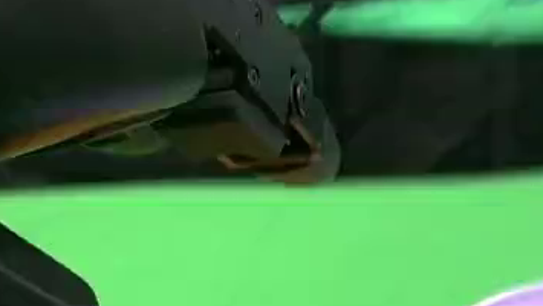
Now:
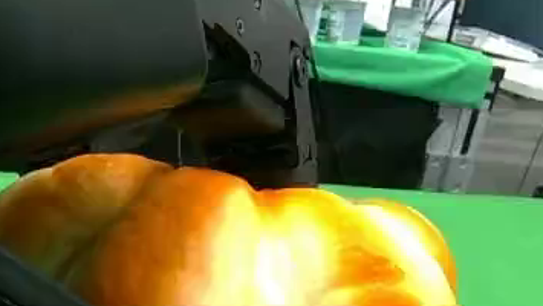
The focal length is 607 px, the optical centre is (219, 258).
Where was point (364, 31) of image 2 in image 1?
out of view
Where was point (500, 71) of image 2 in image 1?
out of view
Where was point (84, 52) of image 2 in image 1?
on the gripper
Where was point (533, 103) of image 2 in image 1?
out of view
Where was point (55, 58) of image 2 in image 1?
on the gripper
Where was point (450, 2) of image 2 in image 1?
out of view
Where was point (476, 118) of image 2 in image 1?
out of view
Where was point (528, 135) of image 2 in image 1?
out of view
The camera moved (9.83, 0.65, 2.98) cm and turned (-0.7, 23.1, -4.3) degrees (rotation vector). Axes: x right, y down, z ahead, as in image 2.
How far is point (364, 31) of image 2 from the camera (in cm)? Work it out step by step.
Match in image 1: out of view, so can't triangulate
Depth ≈ 91.1 cm
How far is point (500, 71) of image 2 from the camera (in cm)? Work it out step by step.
Match in image 1: out of view, so can't triangulate
Depth ≈ 83.5 cm
